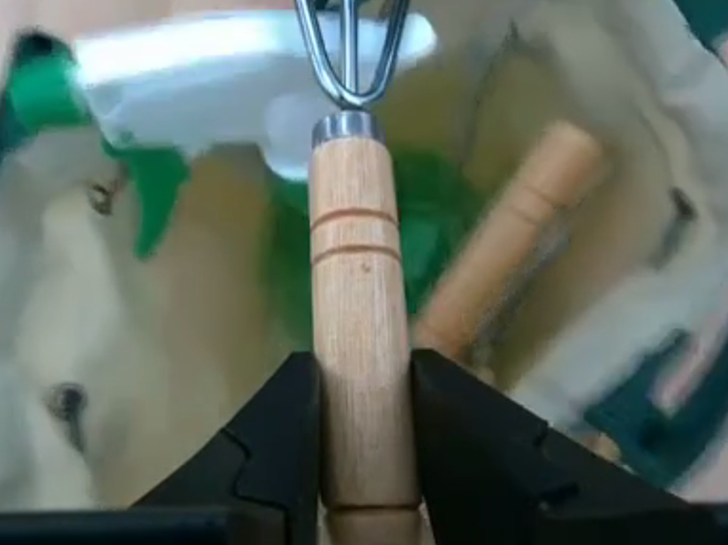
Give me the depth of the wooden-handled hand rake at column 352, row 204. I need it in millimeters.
111 millimeters
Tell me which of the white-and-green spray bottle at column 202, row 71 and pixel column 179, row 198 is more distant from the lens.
pixel column 179, row 198
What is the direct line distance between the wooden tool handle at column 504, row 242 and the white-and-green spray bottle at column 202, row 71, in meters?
0.084 meters
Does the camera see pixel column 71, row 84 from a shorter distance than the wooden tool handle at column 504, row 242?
yep
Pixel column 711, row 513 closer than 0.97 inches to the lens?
nope
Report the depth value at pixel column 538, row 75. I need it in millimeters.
171 millimeters
